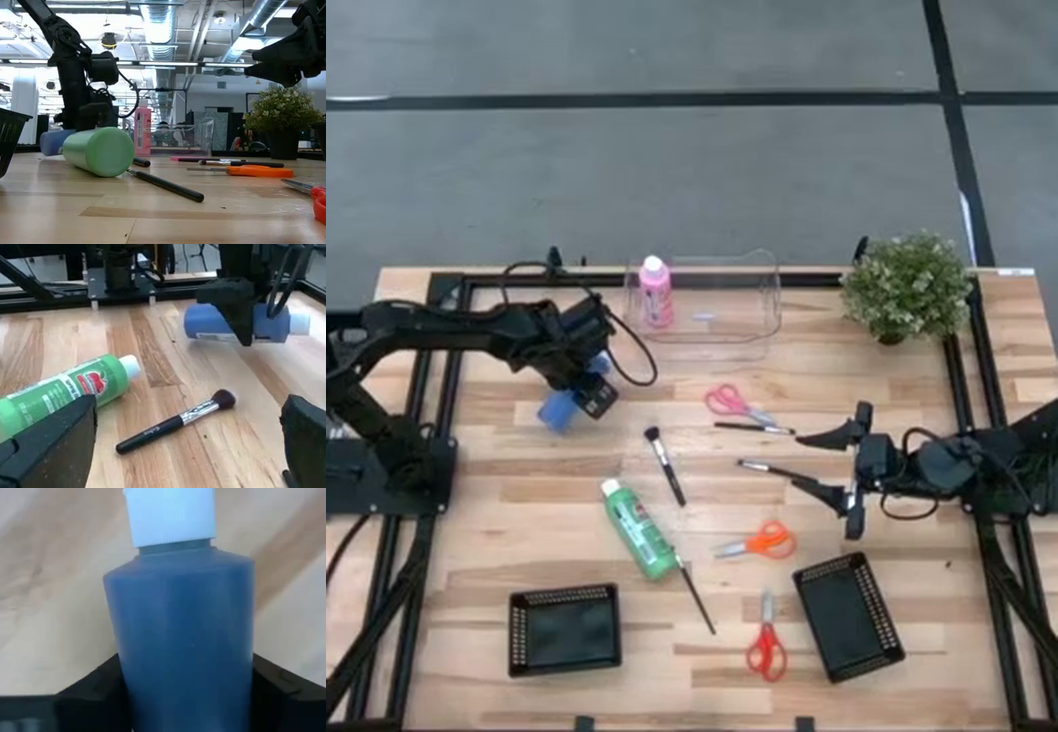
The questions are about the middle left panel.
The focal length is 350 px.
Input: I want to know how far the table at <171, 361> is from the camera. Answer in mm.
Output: 466 mm
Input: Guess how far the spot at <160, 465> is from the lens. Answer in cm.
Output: 30.6 cm
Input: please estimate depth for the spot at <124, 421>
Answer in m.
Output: 0.360 m
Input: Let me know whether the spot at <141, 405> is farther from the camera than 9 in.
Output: yes
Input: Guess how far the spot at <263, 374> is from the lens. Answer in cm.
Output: 43.5 cm
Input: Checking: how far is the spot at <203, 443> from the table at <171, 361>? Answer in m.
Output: 0.159 m
